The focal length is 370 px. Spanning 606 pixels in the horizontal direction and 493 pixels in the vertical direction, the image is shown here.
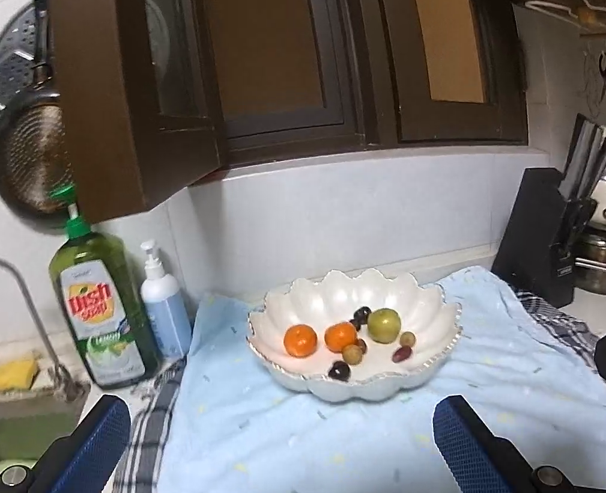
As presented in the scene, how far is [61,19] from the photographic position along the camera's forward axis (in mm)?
196

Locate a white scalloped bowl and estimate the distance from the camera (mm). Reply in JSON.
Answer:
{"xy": [430, 305], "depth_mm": 511}

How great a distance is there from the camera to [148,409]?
1.326 ft

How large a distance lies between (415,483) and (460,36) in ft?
2.586

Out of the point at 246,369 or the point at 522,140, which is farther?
the point at 522,140

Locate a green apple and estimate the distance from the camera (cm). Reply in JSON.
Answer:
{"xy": [384, 324], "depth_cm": 48.9}

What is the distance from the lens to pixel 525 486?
6.1cm

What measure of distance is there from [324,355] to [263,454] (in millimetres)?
182

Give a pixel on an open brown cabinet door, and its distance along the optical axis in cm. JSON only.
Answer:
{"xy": [106, 65], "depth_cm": 21.4}

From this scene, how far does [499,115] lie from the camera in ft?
2.282

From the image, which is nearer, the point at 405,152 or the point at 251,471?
the point at 251,471

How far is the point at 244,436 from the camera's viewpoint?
1.190ft

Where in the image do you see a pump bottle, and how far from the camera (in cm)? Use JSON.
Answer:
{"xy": [164, 305], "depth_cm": 48.9}

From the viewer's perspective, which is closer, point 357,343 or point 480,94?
point 357,343

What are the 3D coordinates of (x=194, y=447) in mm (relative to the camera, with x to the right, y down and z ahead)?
(-118, 218, 348)

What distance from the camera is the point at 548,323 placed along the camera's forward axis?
49.7 cm

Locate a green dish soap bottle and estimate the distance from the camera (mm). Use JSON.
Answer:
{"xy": [103, 305], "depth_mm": 425}

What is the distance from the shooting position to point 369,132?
2.220ft

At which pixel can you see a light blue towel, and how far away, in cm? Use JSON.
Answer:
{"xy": [316, 486], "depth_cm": 29.5}

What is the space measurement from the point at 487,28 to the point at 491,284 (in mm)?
554

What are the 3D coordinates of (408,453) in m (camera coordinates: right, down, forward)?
(0.110, 0.204, 0.319)

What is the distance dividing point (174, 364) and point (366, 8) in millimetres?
688

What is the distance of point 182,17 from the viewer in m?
0.422
